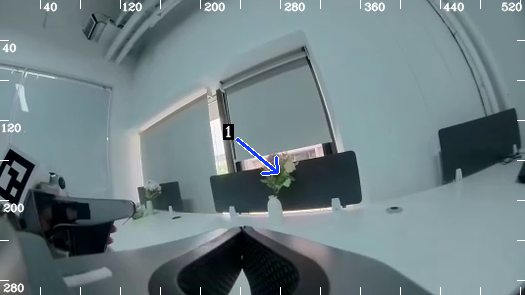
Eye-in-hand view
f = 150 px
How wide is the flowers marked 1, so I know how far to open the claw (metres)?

0.150 m

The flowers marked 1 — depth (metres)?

0.573 m

